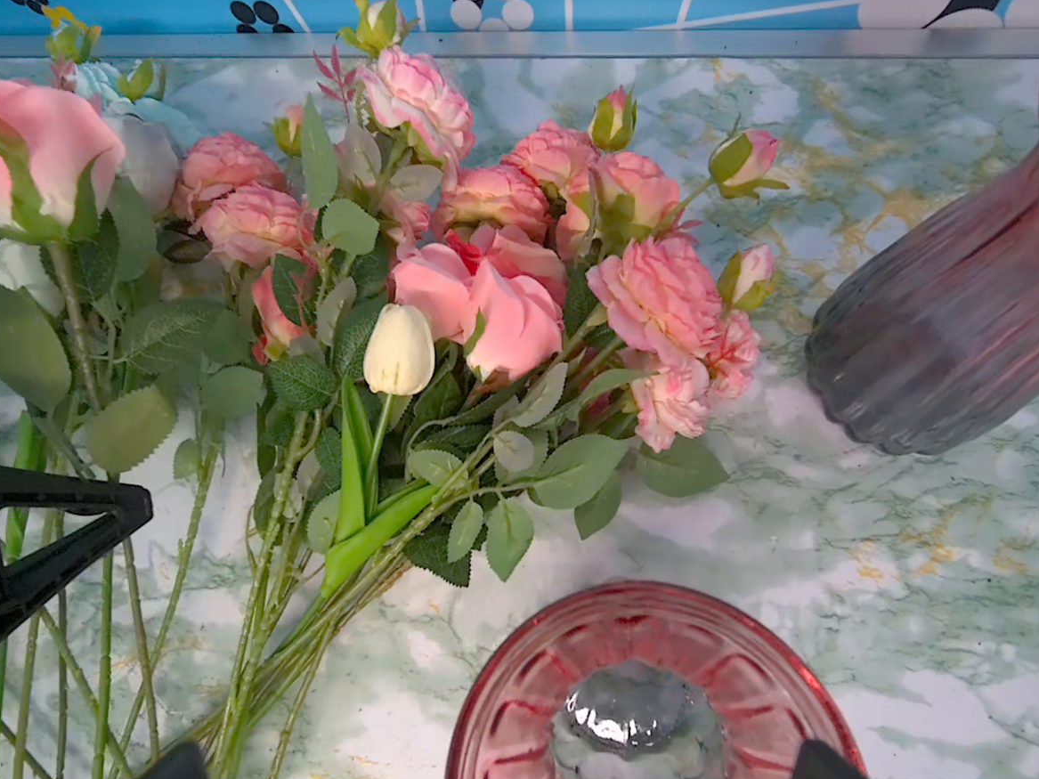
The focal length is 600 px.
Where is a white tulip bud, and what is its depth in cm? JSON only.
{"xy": [399, 348], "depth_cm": 30.0}
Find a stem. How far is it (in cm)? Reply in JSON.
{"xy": [60, 252], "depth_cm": 27.9}
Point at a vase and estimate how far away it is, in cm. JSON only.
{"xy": [962, 360], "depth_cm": 25.8}
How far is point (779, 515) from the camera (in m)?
0.35
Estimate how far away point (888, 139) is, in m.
0.40
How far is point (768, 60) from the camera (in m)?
0.42
